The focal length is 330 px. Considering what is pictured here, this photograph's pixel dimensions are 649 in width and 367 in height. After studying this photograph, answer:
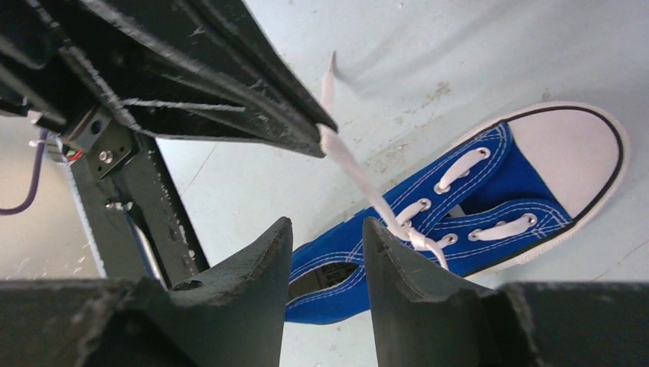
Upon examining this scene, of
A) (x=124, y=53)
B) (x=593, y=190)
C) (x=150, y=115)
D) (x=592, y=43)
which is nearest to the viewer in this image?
(x=124, y=53)

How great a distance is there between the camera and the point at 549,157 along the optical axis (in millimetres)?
196

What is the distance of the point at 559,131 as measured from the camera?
0.195 metres

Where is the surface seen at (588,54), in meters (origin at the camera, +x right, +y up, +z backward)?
(0.180, 0.090, -0.225)

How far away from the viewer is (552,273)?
22.5 cm

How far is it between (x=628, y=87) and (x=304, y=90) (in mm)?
229

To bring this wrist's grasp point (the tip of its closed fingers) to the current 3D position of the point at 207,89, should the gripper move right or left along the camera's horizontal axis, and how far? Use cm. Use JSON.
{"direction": "left", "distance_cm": 4.3}

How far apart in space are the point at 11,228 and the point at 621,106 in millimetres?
668

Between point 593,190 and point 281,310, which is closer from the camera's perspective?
point 281,310

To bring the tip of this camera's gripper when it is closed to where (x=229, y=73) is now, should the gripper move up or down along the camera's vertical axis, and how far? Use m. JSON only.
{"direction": "up", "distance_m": 0.053}

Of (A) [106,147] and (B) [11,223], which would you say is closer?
(A) [106,147]

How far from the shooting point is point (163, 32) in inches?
3.55

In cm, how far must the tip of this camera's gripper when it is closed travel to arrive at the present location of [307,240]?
14.5

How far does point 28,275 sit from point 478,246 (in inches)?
20.83

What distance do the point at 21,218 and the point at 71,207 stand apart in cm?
9.9

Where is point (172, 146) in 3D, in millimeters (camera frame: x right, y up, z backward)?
(-166, 40, -353)

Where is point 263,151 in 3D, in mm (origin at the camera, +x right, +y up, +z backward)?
(-60, 31, -312)

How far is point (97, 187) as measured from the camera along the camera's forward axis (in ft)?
1.250

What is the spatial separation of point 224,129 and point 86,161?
348 mm

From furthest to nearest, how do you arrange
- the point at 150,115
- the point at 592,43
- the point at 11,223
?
1. the point at 11,223
2. the point at 592,43
3. the point at 150,115

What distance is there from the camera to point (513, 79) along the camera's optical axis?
0.790ft

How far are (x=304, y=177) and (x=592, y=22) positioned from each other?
24.0 centimetres

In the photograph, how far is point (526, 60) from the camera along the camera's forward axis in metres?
0.238

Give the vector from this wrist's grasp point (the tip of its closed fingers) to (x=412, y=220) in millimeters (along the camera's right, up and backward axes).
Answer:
(53, -4, -51)

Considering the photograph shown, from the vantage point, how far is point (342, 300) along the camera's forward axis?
0.226 metres

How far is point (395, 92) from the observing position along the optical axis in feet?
0.889

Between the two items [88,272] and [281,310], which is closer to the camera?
[281,310]
